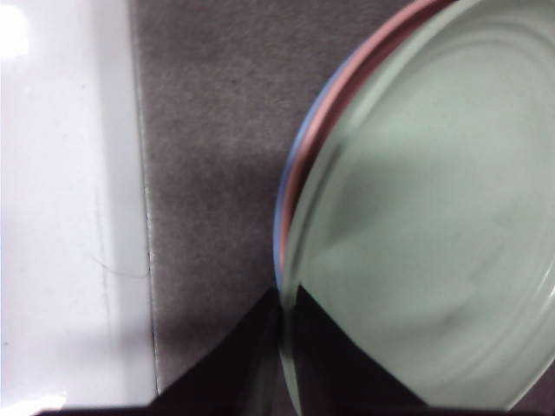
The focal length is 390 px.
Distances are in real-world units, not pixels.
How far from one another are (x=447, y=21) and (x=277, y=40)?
0.066 meters

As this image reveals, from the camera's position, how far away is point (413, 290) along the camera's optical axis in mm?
182

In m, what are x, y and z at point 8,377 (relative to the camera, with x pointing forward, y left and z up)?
(0.156, 0.111, -0.069)

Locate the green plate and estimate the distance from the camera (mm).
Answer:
(417, 217), 172 mm

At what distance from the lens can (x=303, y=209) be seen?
139 mm

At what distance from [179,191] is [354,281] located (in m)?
0.083

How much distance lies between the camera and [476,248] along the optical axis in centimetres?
18.8

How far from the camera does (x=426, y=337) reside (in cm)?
18.9

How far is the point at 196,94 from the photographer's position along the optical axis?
0.157 metres

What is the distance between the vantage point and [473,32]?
139 mm

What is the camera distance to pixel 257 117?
0.543ft

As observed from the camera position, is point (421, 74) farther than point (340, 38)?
No

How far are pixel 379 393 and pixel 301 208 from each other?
0.078 metres

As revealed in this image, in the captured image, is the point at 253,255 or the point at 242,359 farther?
the point at 253,255

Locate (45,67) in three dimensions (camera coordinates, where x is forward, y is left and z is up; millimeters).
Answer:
(139, 85, 50)

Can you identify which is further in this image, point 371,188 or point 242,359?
point 371,188

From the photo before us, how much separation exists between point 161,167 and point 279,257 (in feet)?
0.202

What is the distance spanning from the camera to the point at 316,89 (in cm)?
17.0
